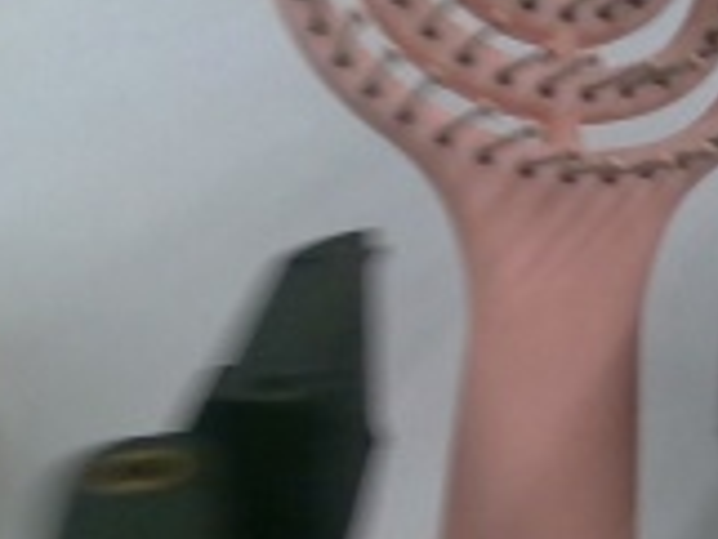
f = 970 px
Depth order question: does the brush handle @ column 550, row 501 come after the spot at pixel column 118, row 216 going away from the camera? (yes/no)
no
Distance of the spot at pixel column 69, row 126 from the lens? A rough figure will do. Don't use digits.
thirteen inches
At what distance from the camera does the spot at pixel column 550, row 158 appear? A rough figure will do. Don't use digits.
four inches
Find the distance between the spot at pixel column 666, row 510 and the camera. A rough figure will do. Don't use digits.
eight inches
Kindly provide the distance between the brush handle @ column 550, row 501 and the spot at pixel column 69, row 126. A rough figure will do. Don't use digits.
eleven inches
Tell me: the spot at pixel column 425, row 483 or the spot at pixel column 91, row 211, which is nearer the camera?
the spot at pixel column 425, row 483
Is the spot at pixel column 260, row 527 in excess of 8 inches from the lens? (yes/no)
no
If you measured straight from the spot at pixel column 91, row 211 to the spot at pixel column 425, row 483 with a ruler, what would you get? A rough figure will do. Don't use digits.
six inches
